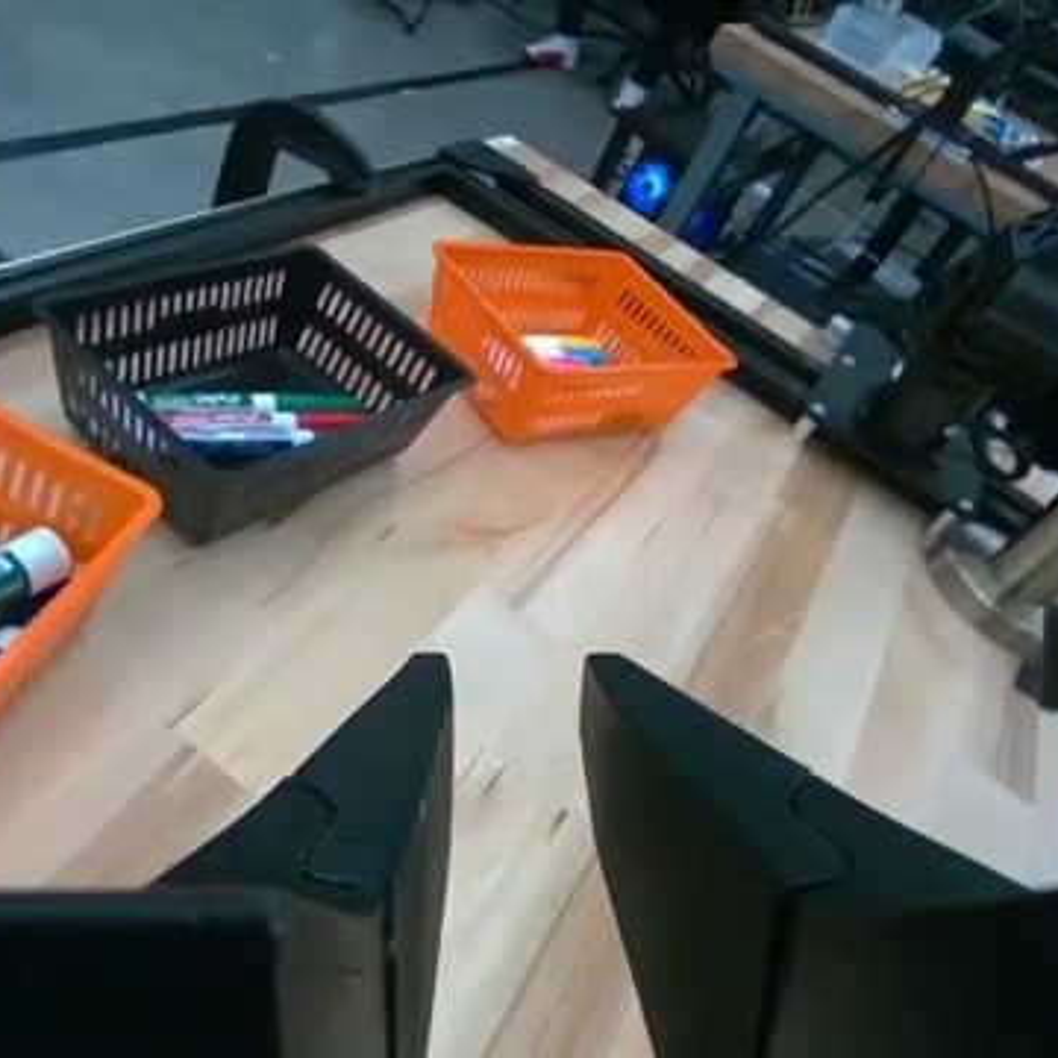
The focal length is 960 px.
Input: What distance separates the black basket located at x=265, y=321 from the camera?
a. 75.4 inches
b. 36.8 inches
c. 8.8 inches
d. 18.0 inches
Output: d.
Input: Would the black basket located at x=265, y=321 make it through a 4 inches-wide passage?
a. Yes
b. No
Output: b.
